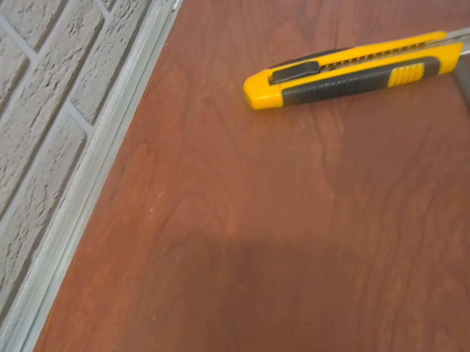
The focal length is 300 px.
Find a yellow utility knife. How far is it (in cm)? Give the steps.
Pixel: (372, 67)
Edges: (371, 44), (379, 89)
Size in pixels = sqrt((379 - 371)**2 + (89 - 44)**2) = 46 px
Physical size ~ 3.3 cm
Distance = focal length * physical size / size in pixels = 300 * 3.3 / 46 = 21.5 cm
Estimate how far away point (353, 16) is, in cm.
25.4
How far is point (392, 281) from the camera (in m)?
0.165
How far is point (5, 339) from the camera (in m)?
0.279
